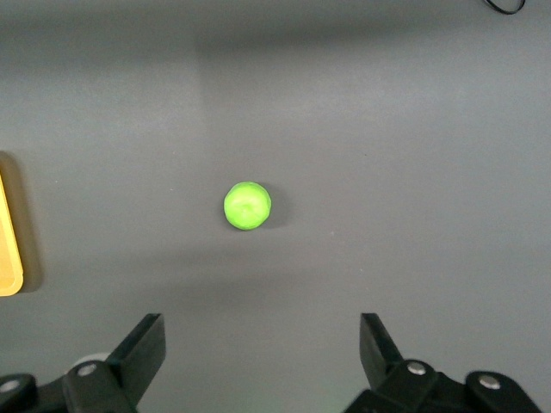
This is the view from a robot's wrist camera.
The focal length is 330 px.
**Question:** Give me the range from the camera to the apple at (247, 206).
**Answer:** 0.516 metres

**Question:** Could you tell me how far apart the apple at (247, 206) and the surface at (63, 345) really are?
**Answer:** 0.484 metres

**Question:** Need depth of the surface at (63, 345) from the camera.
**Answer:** 0.650 metres

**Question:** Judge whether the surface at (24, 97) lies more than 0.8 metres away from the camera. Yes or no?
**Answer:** No

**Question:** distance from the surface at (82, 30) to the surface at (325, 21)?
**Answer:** 0.398 metres

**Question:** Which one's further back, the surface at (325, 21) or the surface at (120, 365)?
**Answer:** The surface at (325, 21)

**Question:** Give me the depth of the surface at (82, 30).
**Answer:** 0.542 metres

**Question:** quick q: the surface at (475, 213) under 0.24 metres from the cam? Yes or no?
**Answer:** No

